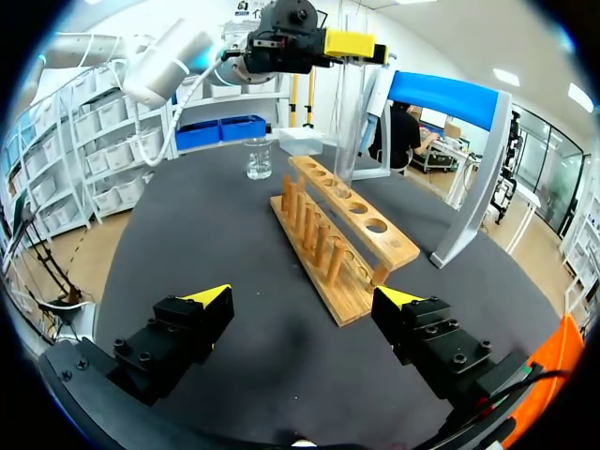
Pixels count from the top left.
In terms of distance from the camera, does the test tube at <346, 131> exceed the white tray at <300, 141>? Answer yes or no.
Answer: No.
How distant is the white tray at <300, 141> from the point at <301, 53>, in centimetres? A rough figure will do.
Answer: About 39cm.
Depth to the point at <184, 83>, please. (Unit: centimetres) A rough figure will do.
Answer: About 116cm.
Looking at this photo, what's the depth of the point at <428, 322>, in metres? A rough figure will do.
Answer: About 0.06m.
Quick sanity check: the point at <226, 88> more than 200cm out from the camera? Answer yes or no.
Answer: No.
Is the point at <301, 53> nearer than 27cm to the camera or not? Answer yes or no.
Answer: Yes.
